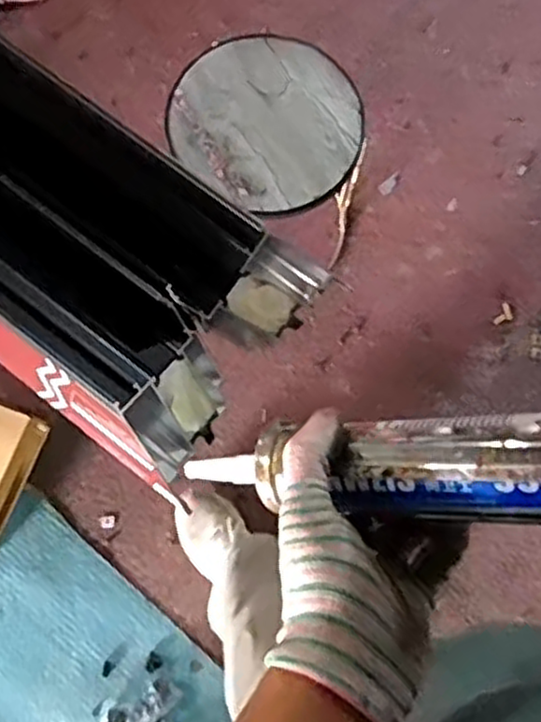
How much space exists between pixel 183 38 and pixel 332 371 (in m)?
0.803

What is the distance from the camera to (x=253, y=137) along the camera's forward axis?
3.524 ft

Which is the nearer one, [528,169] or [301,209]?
[301,209]

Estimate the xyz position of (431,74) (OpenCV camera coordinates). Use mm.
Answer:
(357, -635, 1616)

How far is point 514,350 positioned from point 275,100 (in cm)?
73.4

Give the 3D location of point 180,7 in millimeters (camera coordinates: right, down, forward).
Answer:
(-200, -788, 1603)

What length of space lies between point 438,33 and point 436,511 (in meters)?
1.527

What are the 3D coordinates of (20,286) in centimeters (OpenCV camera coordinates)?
(-16.6, -4.9, 49.0)

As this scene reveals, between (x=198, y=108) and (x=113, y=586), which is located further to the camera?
(x=113, y=586)

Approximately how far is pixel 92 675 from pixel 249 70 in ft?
3.462

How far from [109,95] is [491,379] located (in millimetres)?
984

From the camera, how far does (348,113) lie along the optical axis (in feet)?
3.571

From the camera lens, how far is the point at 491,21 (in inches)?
64.47

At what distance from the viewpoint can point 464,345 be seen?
59.50 inches

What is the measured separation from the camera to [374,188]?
154.1cm

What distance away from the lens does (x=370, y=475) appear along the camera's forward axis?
400 millimetres

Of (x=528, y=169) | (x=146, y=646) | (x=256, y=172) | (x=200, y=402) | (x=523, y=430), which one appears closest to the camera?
(x=523, y=430)

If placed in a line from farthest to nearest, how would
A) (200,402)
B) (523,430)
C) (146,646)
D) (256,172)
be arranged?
(146,646), (256,172), (200,402), (523,430)

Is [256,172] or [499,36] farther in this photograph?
[499,36]

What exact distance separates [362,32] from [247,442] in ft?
3.044

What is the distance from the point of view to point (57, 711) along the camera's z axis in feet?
4.420

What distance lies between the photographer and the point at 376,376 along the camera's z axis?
148.7 cm

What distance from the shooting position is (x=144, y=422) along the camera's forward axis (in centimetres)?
51.5
